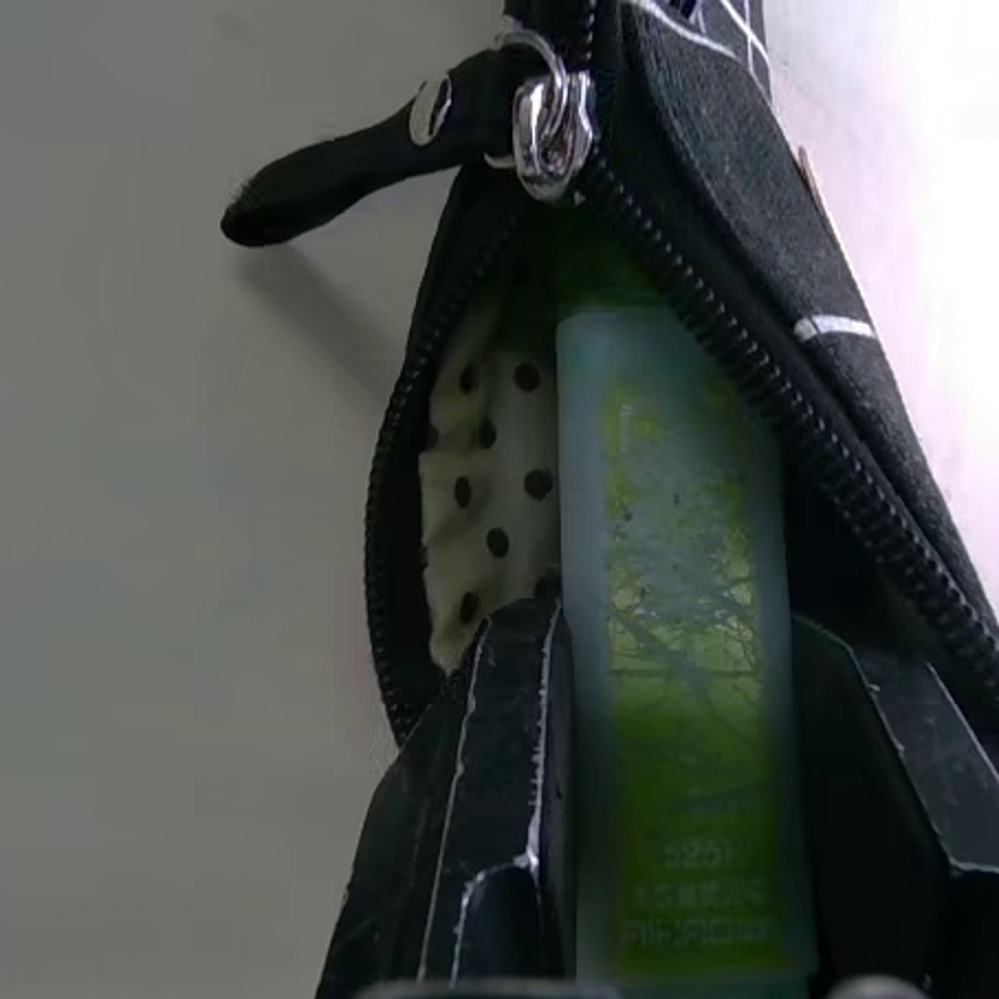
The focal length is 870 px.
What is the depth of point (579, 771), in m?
0.082
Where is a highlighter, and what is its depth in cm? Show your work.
Pixel: (681, 663)
Edges: (575, 668), (790, 660)
Size in the image = sqrt((790 - 575)**2 + (668 - 660)**2) = 215 px
Real size ~ 2.1 cm
Distance = focal length * real size / size in the image = 870 * 2.1 / 215 = 8.5 cm
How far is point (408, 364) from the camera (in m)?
0.099
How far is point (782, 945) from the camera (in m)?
0.079
